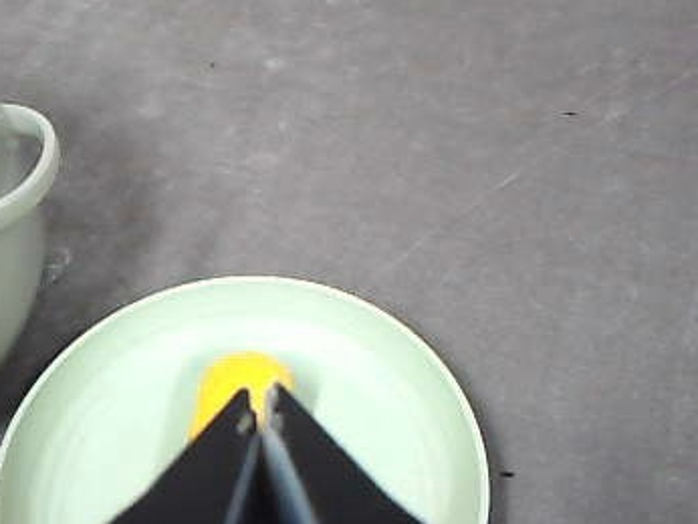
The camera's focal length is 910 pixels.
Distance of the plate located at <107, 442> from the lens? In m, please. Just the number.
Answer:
0.397
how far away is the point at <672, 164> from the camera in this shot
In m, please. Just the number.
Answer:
0.524
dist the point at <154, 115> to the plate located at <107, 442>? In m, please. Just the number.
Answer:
0.232
